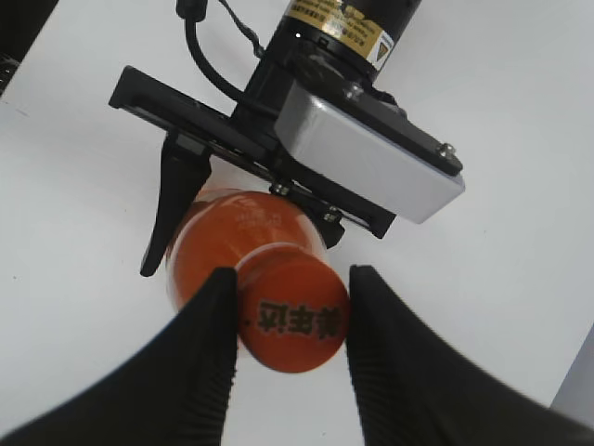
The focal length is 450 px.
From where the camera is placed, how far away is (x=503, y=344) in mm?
426

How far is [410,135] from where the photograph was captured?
6.19 inches

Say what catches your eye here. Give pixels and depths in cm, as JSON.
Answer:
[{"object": "cap", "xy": [295, 317], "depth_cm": 10.9}]

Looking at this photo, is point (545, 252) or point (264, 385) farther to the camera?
point (545, 252)

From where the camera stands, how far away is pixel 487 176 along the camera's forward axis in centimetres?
40.6

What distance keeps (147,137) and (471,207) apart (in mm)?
278

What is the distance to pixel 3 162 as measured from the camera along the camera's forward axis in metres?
0.308

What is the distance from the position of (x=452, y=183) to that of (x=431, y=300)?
26.6cm

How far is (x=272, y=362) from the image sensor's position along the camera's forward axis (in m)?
0.110

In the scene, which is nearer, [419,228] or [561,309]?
[419,228]

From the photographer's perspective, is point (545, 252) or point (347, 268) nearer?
point (347, 268)

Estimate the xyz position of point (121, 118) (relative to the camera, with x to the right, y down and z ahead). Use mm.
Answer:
(-126, -62, 324)

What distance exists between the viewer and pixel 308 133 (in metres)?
0.145

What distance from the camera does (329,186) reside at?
8.76 inches

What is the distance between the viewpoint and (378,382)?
0.087m

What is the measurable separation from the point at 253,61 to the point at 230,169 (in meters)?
0.083

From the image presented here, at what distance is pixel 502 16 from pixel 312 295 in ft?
1.258

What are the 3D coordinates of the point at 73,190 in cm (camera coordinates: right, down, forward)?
(-15.7, -1.1, 32.0)
